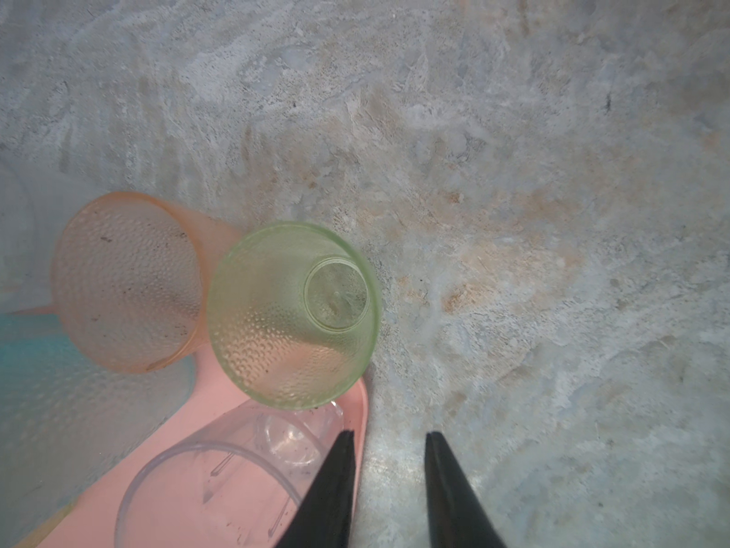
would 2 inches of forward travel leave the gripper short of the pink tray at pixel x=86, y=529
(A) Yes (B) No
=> A
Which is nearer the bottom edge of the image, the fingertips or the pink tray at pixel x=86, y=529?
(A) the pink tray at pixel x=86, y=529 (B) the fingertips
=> A
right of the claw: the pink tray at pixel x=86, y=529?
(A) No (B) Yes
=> A
